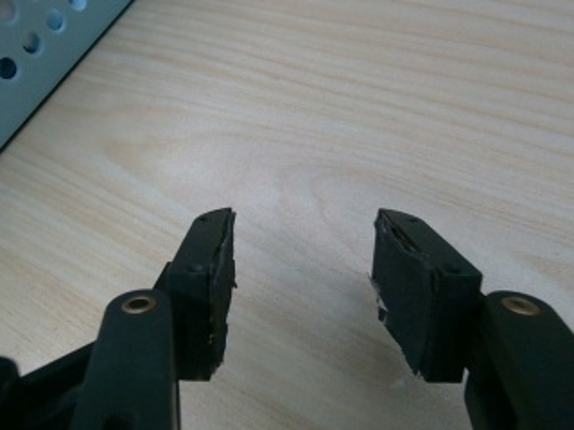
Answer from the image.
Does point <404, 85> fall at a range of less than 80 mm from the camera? no
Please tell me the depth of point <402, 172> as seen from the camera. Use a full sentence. The distance between the camera and point <402, 172> comes out to 138 mm.
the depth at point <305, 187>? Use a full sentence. Relative to the camera, point <305, 187> sits at a depth of 140 mm.
